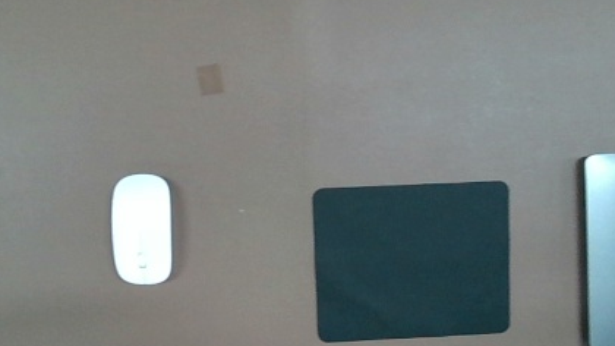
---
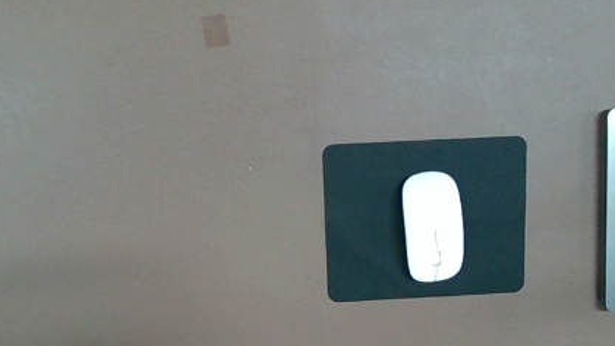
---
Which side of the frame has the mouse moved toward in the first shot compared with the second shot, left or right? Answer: left
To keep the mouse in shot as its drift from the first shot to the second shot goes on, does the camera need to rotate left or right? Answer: right
